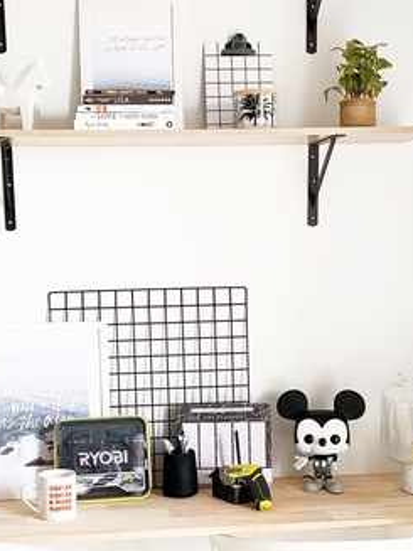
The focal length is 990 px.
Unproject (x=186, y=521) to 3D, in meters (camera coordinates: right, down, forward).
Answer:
(-0.04, 0.54, 2.12)

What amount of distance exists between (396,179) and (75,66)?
2.79ft

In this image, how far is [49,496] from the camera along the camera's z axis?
2.13 meters

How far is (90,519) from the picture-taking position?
2140 mm

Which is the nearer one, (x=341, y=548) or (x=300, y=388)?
(x=341, y=548)

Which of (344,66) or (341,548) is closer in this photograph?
(341,548)

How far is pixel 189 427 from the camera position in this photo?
2.38 meters

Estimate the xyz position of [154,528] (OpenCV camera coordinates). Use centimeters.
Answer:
(-11, 55, 208)

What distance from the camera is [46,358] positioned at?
241cm

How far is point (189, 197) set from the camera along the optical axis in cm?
248

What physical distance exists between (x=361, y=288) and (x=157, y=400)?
59 cm

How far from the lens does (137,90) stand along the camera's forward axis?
242 cm

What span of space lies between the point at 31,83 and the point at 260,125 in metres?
0.54

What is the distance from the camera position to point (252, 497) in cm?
223

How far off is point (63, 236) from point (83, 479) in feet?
1.97

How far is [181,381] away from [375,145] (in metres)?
0.77

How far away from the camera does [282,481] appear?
2479 millimetres

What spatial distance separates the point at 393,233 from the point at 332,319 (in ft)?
0.88

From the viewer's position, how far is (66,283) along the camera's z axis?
244 cm

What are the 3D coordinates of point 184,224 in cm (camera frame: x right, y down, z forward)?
(-6, -12, 249)
